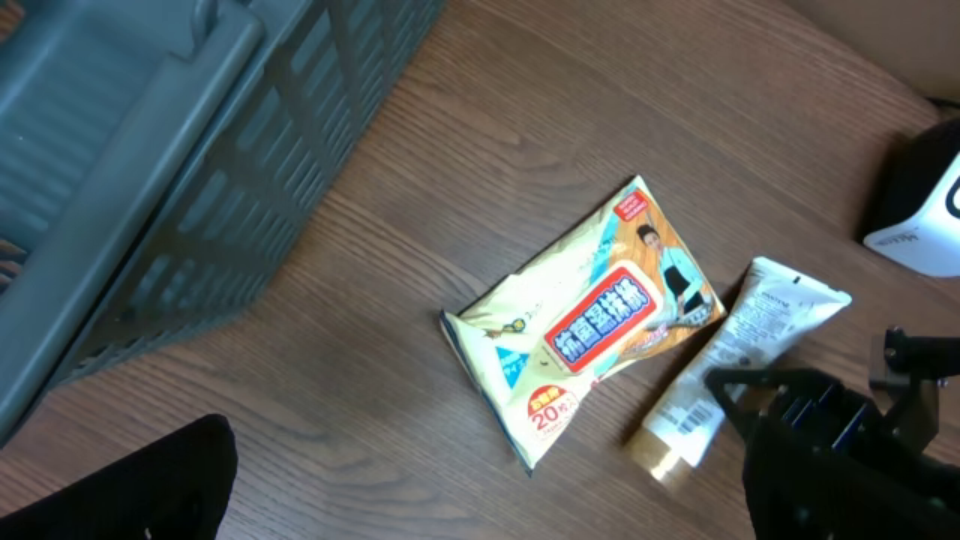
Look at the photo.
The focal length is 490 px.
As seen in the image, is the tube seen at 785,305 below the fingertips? No
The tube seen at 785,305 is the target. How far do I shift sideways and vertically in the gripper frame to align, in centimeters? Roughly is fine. Right 24 centimeters / down 12 centimeters
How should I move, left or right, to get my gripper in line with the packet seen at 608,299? Right
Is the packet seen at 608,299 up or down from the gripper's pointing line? Down
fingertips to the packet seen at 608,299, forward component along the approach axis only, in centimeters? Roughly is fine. 25 centimeters
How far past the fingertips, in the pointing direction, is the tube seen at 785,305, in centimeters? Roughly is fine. 26 centimeters
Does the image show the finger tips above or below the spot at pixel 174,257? Below
